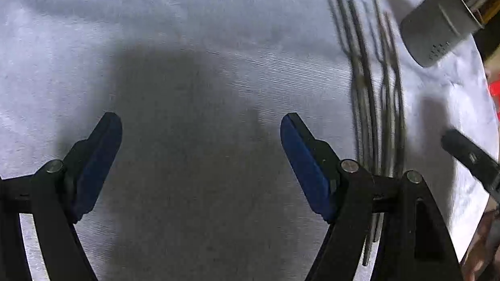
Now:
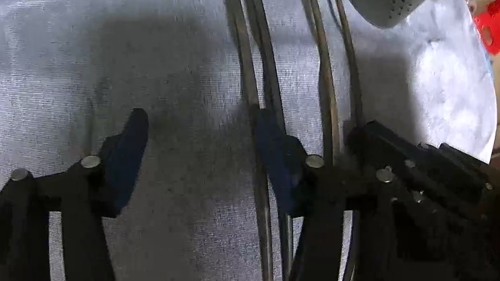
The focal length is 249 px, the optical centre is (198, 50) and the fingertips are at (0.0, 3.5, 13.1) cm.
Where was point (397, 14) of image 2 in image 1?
[434, 55]
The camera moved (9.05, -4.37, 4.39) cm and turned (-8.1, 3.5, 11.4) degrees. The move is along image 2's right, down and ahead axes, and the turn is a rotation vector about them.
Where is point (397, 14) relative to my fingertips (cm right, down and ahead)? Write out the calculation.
Match in image 1: (434, 55)
Lens distortion: too large to triangulate
Depth by eye ~ 15.8 cm
Right of the camera ~ 16.7 cm
Down from the camera ~ -3.0 cm
From the fingertips = (right, down, depth) - fingertips = (16.7, -3.0, 15.8) - (0.0, 3.5, 13.1) = (16.7, -6.5, 2.7) cm
Would closing now pinch that exact spot? no
